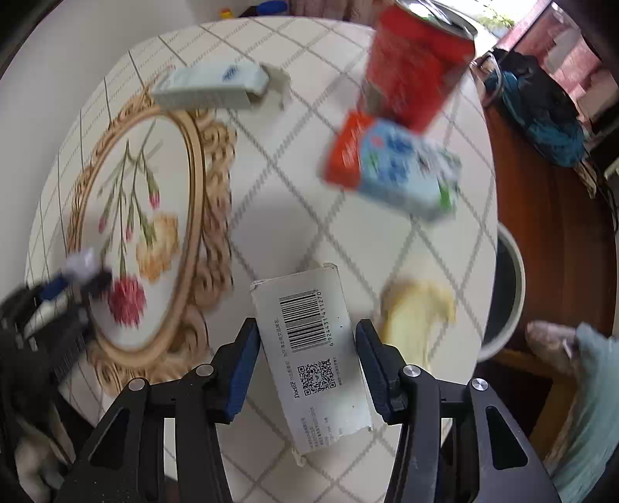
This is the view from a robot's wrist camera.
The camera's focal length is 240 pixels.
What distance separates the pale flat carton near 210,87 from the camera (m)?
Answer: about 0.145 m
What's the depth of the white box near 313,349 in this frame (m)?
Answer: about 0.107 m
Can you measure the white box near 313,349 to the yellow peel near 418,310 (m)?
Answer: about 0.087 m
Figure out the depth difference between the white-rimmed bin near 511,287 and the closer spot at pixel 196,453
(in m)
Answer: about 0.300 m
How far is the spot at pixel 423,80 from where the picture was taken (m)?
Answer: about 0.099 m
